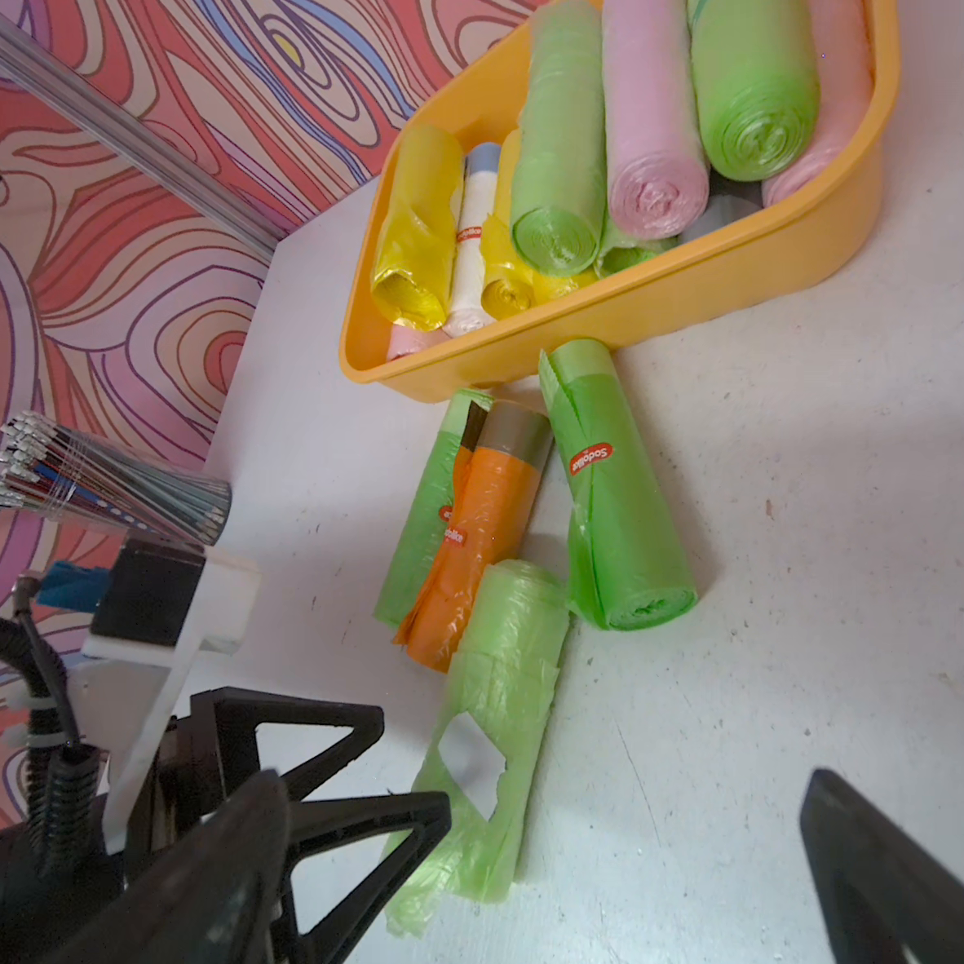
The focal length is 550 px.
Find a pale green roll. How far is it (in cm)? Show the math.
Position in the image: (501, 684)
Endpoints: (431, 741), (535, 764)
Apparent size = √((535 − 431)² + (764 − 741)²) = 107 px
Real size ≈ 5.2 cm
Distance from the camera = focal length × real size ÷ apparent size = 550 × 5.2 ÷ 107 = 26.7 cm
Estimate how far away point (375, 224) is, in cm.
44.4
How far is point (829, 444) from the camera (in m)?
0.25
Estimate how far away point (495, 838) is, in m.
0.26
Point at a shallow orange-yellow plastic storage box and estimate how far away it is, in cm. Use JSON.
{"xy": [767, 256], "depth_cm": 24.0}
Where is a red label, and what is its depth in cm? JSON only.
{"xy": [594, 453], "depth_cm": 27.6}
